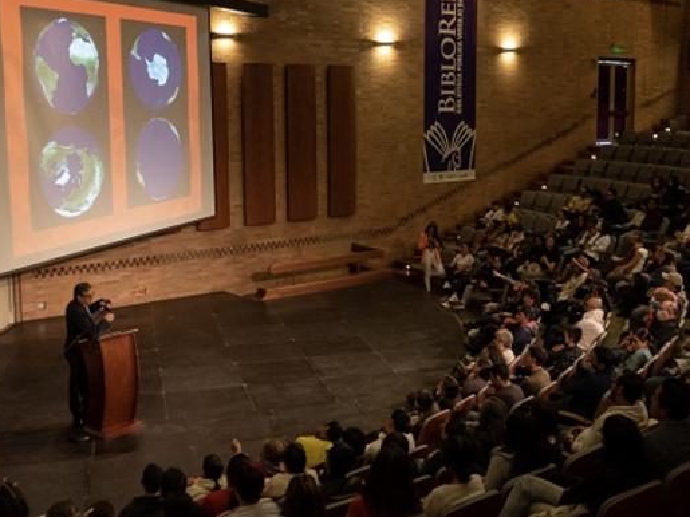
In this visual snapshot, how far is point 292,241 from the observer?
14.0m

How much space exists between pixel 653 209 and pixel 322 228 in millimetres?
4869

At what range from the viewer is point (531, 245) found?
1249 cm

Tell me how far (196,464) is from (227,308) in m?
5.14

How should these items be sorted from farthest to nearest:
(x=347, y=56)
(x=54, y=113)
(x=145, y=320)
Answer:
(x=347, y=56)
(x=145, y=320)
(x=54, y=113)

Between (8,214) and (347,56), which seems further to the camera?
(347,56)

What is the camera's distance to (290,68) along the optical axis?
13.5 meters

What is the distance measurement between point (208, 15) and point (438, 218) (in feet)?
19.5

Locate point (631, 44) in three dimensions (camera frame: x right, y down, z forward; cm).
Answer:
(565, -421, 1810)

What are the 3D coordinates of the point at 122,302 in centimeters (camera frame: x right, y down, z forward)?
(-290, 57, 1254)

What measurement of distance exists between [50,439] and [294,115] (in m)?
6.97

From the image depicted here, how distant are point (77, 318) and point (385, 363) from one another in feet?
11.1

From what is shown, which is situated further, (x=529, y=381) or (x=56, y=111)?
(x=56, y=111)

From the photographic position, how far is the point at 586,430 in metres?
5.29

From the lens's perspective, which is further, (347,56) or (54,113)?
(347,56)

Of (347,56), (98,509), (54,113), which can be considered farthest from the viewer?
(347,56)

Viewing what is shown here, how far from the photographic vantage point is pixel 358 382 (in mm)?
9161

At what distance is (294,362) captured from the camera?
32.4 feet

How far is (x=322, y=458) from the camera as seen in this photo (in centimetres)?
590

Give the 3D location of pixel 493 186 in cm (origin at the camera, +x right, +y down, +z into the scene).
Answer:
(262, -126, 1630)

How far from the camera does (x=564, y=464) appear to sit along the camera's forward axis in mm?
4526

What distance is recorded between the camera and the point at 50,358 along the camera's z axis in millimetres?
10110

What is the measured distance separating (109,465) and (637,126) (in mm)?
14372
